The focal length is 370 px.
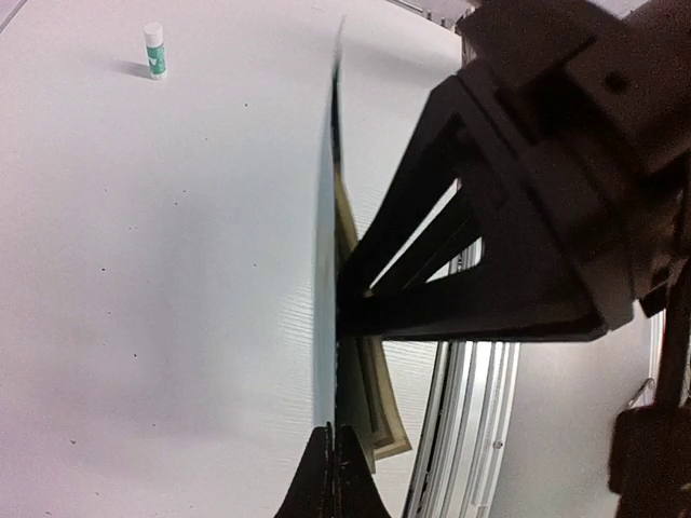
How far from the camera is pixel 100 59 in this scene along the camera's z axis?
35.5cm

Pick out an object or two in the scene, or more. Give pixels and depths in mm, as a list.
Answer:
- white table (162, 270): 334 mm
- small glue stick (156, 51): 326 mm

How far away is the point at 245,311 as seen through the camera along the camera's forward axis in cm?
35.0

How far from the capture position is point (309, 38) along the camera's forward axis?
44.8cm

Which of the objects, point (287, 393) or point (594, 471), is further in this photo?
point (594, 471)

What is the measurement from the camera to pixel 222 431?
31.7 centimetres

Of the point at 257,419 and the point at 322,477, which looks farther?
the point at 257,419

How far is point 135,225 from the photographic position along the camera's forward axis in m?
0.34

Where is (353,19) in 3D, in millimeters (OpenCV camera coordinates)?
(27, -352, 480)

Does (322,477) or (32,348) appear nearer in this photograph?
(322,477)

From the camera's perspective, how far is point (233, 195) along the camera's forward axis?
372 mm

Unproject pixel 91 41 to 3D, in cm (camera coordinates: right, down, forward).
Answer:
(-32.2, -27.8, 35.5)

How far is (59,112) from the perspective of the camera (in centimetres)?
32.9

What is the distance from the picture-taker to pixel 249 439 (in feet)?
1.06

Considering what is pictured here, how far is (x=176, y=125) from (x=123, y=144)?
0.06 meters

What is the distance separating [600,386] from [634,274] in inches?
23.36

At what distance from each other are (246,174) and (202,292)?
134mm

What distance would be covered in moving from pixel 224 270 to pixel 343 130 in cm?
21.8
